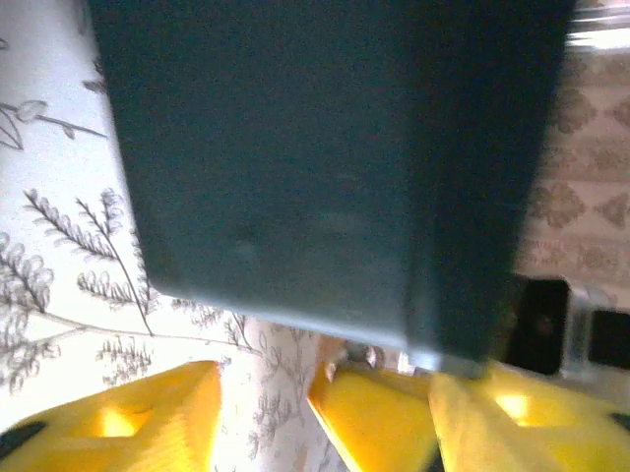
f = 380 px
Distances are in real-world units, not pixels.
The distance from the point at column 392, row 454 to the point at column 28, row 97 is 12.5 cm.
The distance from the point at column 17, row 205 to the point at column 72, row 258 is 1.6 cm.
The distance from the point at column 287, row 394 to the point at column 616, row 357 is 14.3 cm.
